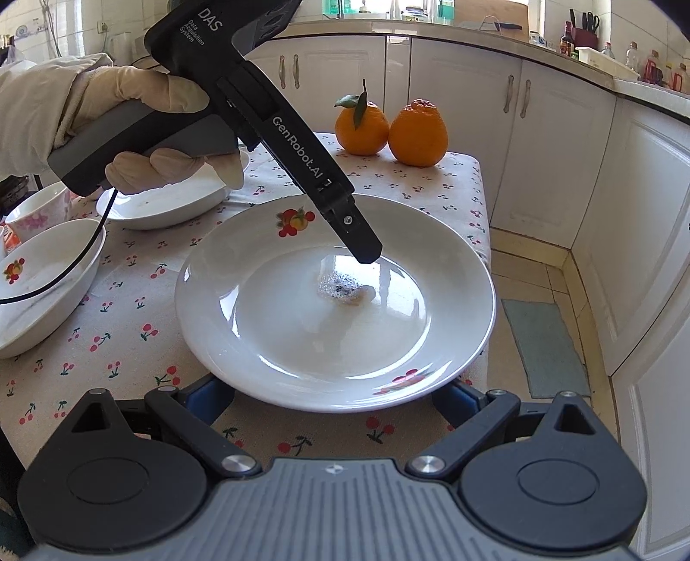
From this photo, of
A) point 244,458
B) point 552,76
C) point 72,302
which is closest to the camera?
point 244,458

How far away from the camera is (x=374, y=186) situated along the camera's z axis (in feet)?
1.119

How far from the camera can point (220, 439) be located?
64 millimetres

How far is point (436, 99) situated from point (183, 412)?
115.6 centimetres

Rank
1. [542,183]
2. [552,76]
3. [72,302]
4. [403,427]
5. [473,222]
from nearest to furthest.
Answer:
[403,427] → [72,302] → [473,222] → [552,76] → [542,183]

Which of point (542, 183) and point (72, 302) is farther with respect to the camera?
point (542, 183)

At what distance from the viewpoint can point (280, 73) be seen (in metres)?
1.015

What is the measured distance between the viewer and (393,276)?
0.623ft

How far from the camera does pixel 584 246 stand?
91.0cm

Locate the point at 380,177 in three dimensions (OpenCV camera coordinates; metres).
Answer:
(0.055, -0.141, 0.359)

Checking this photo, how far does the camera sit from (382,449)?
13.1 centimetres

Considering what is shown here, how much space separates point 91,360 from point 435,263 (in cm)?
22.7

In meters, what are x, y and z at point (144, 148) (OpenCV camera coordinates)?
(-0.111, -0.087, 0.150)

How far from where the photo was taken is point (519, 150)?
0.902 meters

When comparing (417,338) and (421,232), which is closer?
(417,338)

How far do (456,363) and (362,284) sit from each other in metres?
0.082

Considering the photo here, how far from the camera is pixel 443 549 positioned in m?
0.035

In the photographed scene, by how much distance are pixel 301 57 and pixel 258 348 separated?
1214 millimetres

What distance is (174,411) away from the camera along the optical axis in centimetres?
7.3

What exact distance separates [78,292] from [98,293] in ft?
0.102

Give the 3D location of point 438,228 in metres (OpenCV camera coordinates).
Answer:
(0.065, -0.043, 0.190)

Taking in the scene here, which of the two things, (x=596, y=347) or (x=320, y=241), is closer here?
(x=320, y=241)

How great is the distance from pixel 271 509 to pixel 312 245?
0.180m
